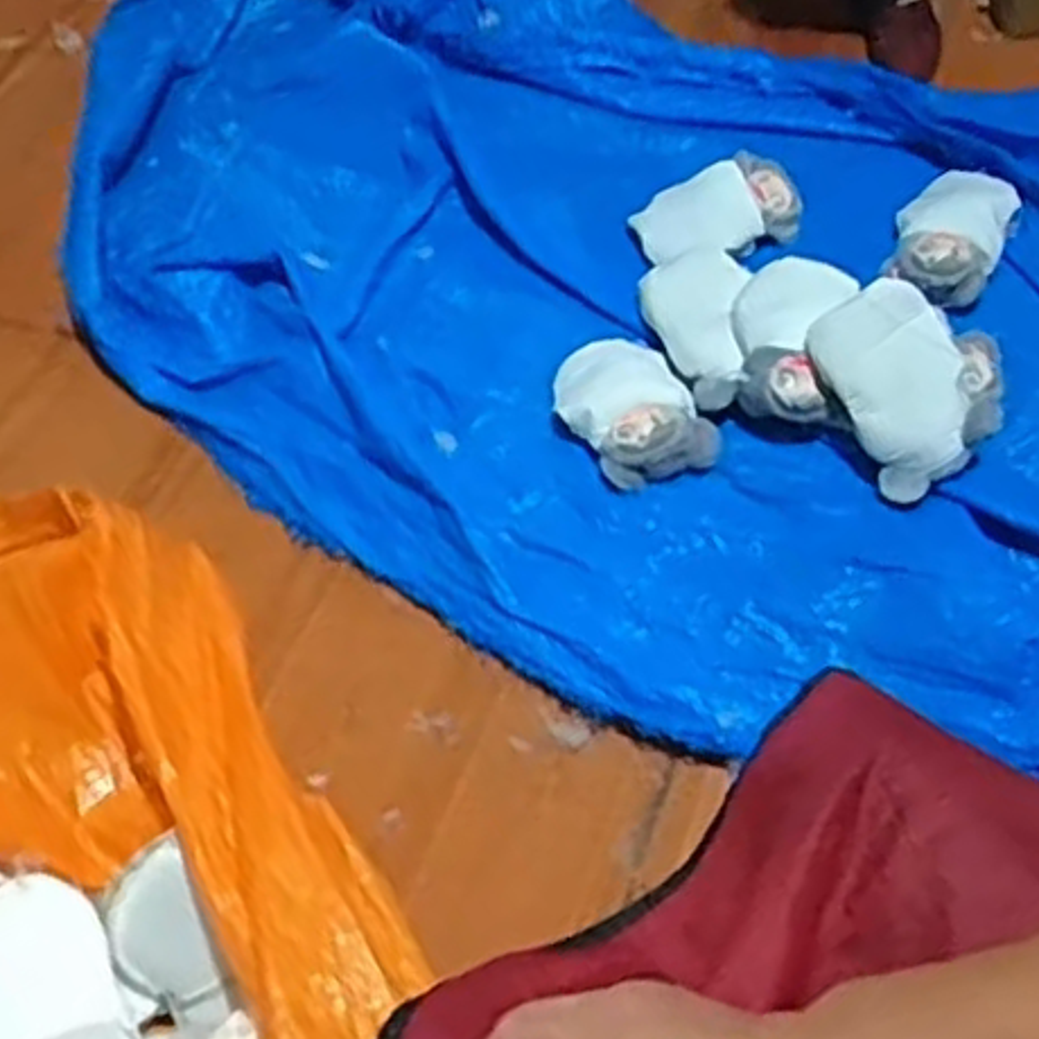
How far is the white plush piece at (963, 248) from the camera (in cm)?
139.6
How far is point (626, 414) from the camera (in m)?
1.246
